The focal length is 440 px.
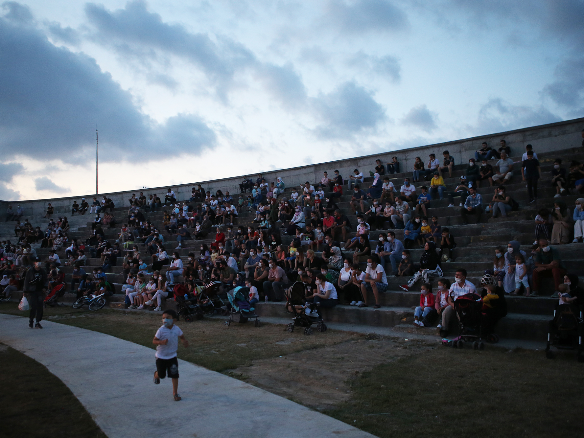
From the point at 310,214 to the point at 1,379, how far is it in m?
12.5

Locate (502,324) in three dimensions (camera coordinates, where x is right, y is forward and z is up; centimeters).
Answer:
(400, 857, -201)

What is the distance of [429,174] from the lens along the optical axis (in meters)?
17.7

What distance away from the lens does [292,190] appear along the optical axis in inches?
886

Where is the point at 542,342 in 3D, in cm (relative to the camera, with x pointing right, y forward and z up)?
(441, 796, -218)

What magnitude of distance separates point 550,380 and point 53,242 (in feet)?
86.1

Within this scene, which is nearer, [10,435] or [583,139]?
[10,435]

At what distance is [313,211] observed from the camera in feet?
55.1

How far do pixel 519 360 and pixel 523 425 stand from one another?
2681mm

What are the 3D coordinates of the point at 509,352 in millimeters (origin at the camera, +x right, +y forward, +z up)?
(3682, 7611, -2253)

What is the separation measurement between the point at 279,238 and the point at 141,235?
32.9ft

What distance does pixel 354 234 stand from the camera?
15.4m

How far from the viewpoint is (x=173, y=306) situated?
1505 centimetres

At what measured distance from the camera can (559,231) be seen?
35.7 ft

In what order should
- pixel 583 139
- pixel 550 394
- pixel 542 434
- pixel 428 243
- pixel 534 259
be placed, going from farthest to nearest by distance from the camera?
pixel 583 139
pixel 428 243
pixel 534 259
pixel 550 394
pixel 542 434

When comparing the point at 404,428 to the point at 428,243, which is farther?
the point at 428,243

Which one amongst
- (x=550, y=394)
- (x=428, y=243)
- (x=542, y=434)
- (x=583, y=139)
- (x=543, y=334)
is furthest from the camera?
(x=583, y=139)

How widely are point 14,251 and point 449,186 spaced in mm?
23731

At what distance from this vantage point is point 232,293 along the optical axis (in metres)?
11.8

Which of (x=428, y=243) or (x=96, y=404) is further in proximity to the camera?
(x=428, y=243)

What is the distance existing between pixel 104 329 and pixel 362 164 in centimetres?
1470

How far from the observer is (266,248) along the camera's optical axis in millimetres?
15643

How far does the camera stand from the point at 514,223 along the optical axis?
1235 centimetres
